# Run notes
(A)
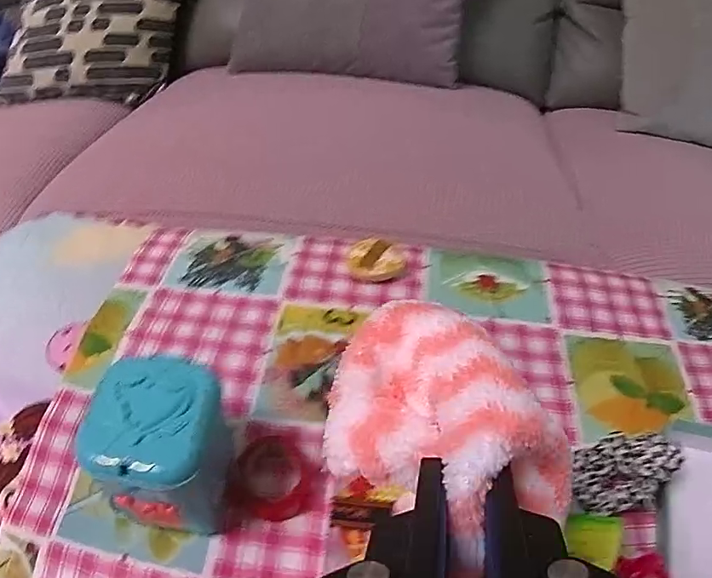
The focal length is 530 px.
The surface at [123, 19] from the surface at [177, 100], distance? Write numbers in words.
twenty-three centimetres

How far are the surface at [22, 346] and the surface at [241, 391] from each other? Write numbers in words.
twenty-two centimetres

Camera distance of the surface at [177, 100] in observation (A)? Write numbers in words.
eighty-five centimetres

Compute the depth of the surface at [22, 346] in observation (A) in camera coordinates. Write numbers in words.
forty-one centimetres

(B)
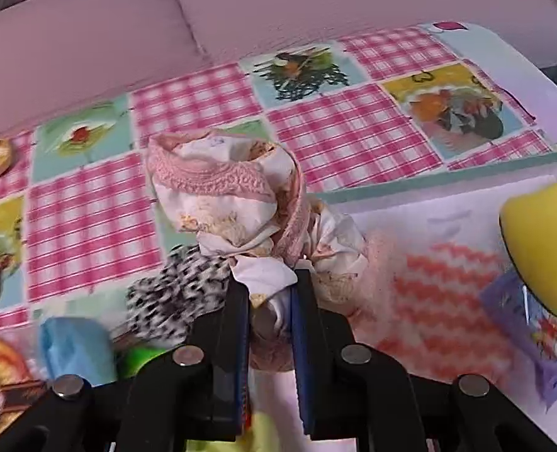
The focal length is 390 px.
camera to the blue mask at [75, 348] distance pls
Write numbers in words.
nineteen centimetres

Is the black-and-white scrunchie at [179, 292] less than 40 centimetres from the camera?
yes

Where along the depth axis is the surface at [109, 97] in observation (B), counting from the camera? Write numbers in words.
forty-one centimetres

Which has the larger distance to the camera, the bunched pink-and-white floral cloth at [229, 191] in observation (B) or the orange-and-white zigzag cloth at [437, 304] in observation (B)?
the orange-and-white zigzag cloth

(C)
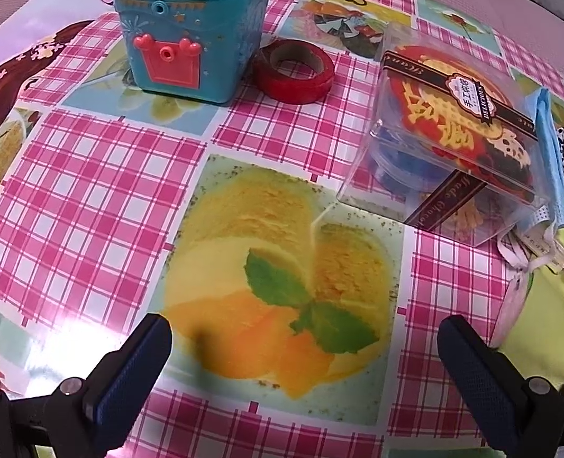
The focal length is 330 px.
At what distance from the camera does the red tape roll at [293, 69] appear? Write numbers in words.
twenty centimetres

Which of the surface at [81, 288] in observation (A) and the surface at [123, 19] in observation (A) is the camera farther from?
the surface at [123, 19] in observation (A)

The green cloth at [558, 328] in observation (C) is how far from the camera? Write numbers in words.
thirteen centimetres

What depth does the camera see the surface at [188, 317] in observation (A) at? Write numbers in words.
forty-four centimetres

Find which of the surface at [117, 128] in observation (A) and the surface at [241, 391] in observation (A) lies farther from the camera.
the surface at [117, 128] in observation (A)

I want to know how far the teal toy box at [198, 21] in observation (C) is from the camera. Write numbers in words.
thirteen centimetres

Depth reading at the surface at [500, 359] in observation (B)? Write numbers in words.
twenty centimetres

